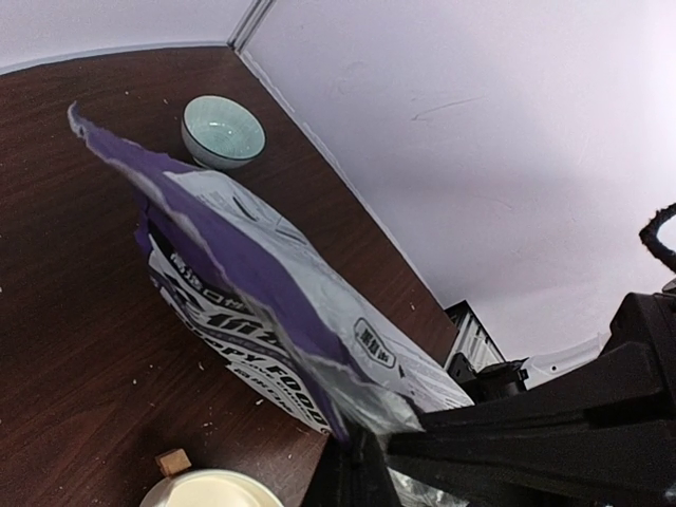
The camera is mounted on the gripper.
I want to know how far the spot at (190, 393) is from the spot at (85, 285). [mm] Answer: about 141 mm
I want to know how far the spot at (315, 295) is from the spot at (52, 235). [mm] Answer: about 311 mm
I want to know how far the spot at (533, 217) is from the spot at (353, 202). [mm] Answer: about 307 mm
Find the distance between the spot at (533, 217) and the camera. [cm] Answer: about 53.3 cm
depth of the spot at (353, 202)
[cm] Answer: about 59.2 cm
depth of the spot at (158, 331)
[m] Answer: about 0.299 m
